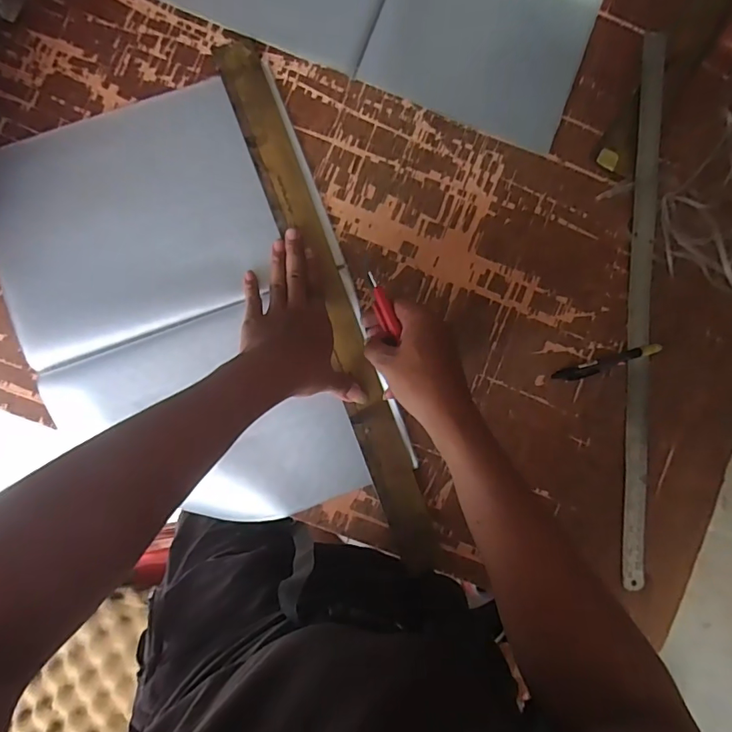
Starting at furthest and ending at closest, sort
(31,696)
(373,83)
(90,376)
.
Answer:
(31,696)
(373,83)
(90,376)

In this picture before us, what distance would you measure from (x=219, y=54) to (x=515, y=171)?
347 mm

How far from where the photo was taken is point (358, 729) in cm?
25.2

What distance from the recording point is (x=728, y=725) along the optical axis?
0.629 m

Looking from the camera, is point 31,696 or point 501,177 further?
point 31,696

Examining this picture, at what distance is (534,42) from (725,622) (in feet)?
2.677

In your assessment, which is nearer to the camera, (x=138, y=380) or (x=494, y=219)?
(x=138, y=380)

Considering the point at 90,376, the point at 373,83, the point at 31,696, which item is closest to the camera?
the point at 90,376

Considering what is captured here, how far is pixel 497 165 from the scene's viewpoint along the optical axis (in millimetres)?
555

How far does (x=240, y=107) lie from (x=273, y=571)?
49.9 cm

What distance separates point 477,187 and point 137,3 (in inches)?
16.44

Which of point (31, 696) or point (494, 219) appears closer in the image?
point (494, 219)

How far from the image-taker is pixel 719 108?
0.586 meters

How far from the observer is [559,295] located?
1.823 ft

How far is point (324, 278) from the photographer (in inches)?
20.74

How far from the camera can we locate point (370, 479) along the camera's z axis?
1.738 feet

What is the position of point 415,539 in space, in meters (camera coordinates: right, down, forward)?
(0.053, 0.187, 0.532)

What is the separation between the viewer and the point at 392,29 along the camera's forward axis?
54.6 cm

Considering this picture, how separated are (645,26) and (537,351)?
1.292ft

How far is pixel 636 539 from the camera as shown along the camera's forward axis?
55.5 cm

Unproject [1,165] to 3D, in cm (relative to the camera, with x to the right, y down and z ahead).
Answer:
(-37.5, -20.6, 50.5)

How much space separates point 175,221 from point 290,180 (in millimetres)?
128

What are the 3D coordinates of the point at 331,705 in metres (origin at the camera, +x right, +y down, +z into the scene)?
(-0.019, 0.188, 0.272)
